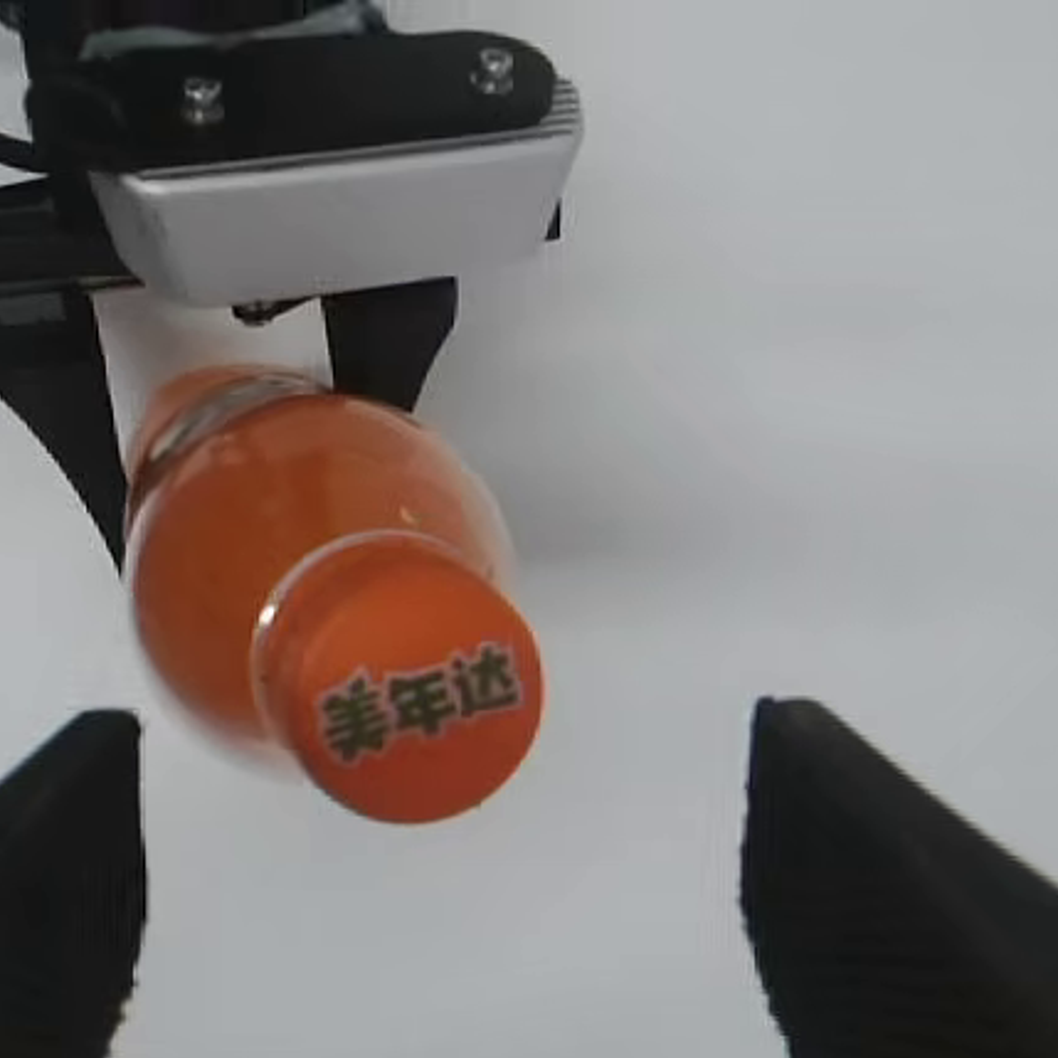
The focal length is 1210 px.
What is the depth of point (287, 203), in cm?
18.1
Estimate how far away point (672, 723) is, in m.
0.40
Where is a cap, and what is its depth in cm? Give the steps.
Position in the image: (413, 679)
Endpoints: (300, 562), (492, 794)
Span in the image = √((492 - 300)² + (794 - 562)²) = 301 px
Physical span ≈ 3.4 cm
Depth = focal length × physical span / span in the image = 1210 × 3.4 / 301 = 13.7 cm
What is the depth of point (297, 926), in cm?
38.1
